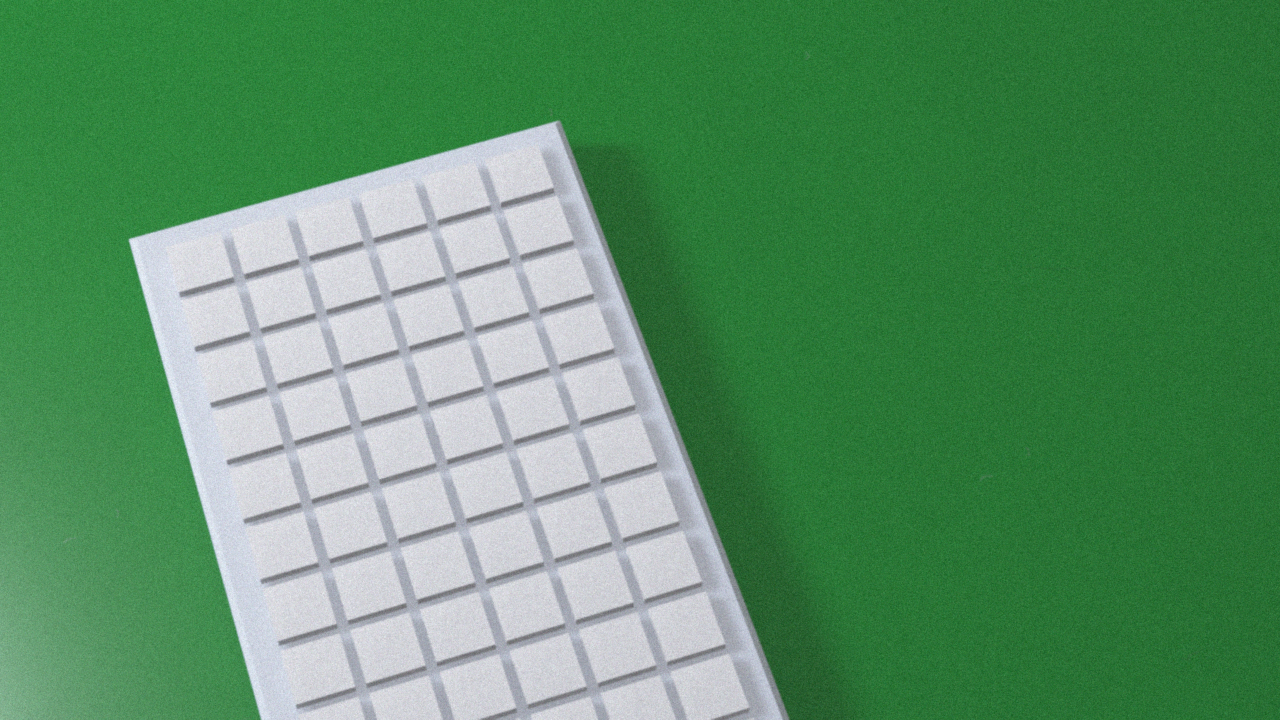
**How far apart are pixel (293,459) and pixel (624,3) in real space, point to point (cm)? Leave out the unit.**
19.0

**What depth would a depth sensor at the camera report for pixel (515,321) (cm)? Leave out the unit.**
77.4

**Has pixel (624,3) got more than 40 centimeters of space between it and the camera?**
Yes.

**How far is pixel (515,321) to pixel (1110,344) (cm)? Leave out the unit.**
16.9

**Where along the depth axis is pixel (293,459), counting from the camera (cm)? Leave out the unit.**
75.3

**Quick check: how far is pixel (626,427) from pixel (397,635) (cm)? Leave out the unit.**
8.6

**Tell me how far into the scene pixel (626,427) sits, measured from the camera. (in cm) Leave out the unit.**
75.3

